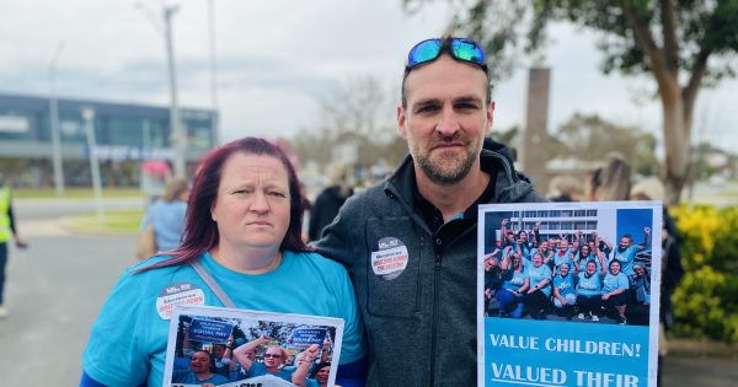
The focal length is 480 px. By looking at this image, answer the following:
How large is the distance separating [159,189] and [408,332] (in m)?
12.5

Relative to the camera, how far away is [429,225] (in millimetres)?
1737

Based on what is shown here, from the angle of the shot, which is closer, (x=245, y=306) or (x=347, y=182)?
(x=245, y=306)

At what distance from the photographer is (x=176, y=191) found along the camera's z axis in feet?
17.0

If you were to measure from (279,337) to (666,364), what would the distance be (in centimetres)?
478

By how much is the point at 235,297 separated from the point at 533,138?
7804mm

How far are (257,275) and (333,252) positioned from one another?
339 mm

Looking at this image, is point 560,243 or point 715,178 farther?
point 715,178

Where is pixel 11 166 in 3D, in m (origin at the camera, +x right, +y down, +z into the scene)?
(-32.62, -2.47, 44.09)

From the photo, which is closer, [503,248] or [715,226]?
[503,248]

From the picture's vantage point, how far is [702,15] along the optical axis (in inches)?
261

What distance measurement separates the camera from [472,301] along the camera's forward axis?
63.6 inches

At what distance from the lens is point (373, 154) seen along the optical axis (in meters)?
29.4

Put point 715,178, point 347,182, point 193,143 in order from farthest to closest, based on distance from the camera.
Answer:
1. point 715,178
2. point 193,143
3. point 347,182

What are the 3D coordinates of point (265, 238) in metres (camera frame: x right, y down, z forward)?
(-0.35, 0.15, 1.62)

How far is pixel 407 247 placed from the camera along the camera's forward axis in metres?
1.72

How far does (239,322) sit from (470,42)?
1217mm

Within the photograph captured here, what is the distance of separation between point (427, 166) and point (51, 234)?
1730 cm

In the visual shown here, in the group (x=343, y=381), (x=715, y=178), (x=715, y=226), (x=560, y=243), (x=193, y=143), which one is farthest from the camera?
(x=715, y=178)

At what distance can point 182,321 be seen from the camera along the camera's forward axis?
1420 mm

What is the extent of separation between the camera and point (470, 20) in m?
7.17

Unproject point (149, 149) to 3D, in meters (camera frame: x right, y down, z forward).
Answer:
(-21.78, -4.39, 47.91)

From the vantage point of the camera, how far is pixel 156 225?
193 inches
